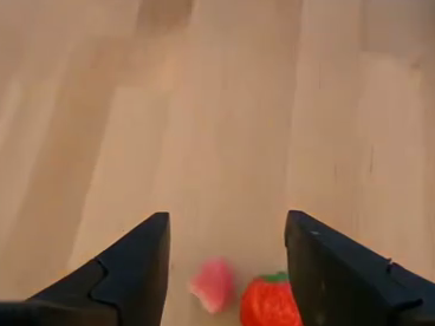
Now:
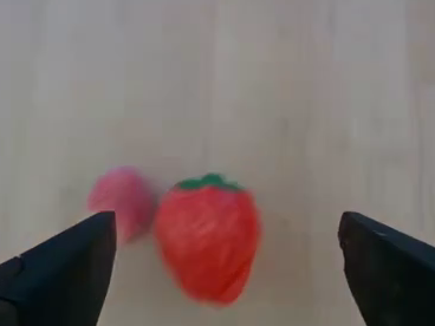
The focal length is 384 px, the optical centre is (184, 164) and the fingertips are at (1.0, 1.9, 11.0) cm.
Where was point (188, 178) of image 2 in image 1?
[266, 273]
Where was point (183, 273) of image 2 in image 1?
out of view
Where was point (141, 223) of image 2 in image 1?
[230, 302]
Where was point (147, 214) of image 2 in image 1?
[235, 295]
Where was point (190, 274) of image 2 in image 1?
out of view
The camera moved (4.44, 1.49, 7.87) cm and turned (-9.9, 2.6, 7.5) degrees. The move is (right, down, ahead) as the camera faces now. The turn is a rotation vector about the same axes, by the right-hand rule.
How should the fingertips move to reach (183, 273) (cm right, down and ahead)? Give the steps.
Match in image 1: out of view, so can't triangulate
Depth ≈ 15.1 cm
Right of the camera = (x - centre x) * depth / focal length = (183 - 184) * 15.1 / 384 = 0.0 cm
Down from the camera = (y - centre y) * depth / focal length = (273 - 164) * 15.1 / 384 = 4.3 cm
From the fingertips = (right, down, depth) - fingertips = (0.0, 4.3, 15.1) - (1.0, 1.9, 11.0) = (-1.0, 2.4, 4.1) cm
If I closed now, would that point be between the fingertips? no
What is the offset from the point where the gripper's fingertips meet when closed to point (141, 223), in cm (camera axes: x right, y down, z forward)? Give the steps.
Match in image 1: (230, 302)
Lens distortion: small
Corrected for the turn = (230, 302) rotated by (9.9, -2.6, -7.5) degrees = (223, 225)
Parallax in x = 223 - 141 = 82 px
Pixels from centre = 223 - 184 = 39 px
Depth = (focal length * move right - pixels from centre * move ahead) / parallax = (384 * 4.44 - 39 * 7.87) / 82 = (1704.96 - 306.93) / 82 = 1398.03 / 82 = 17.0 cm
Right of the camera = (x - centre x) * depth / focal length = (141 - 184) * 17.0 / 384 = -1.9 cm
Down from the camera = (y - centre y) * depth / focal length = (223 - 164) * 17.0 / 384 = 2.6 cm
From the fingertips = (right, down, depth) - fingertips = (-1.9, 2.6, 17.0) - (1.0, 1.9, 11.0) = (-2.9, 0.7, 6.0) cm
If I closed now, would that point be between the fingertips? no
